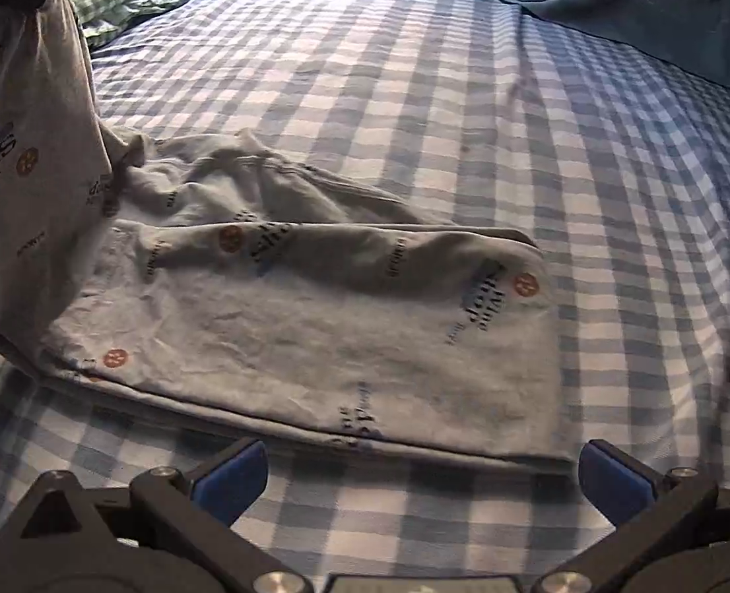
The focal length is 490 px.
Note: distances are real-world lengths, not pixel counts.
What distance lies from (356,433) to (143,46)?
599 mm

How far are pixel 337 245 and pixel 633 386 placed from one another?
0.20 metres

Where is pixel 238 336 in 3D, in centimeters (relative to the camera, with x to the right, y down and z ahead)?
(-7.4, 2.3, 27.8)

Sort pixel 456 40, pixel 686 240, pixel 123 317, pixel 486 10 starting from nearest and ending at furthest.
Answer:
pixel 123 317 → pixel 686 240 → pixel 456 40 → pixel 486 10

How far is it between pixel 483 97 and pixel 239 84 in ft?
0.84

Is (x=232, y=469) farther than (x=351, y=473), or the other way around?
(x=351, y=473)

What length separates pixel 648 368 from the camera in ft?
0.89

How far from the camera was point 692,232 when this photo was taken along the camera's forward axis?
0.36 meters

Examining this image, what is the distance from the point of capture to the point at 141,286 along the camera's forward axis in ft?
0.97

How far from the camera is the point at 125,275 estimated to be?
0.30 meters

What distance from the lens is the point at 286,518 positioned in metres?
0.22

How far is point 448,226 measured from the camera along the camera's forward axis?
1.017ft

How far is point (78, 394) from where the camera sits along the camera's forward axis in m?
0.25

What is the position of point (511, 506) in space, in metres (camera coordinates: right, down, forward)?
(0.071, 0.104, 0.220)

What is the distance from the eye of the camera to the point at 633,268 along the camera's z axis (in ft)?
1.07

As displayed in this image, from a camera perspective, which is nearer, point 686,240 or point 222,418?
point 222,418

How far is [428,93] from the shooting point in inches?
18.38

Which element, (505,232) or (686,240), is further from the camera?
(686,240)

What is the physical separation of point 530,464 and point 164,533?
20.1cm

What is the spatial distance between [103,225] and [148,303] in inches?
3.13

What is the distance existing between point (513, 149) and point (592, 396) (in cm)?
24.5

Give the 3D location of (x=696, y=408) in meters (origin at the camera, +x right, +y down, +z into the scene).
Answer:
(0.189, 0.063, 0.230)

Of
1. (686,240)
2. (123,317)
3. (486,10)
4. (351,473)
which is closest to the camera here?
(351,473)
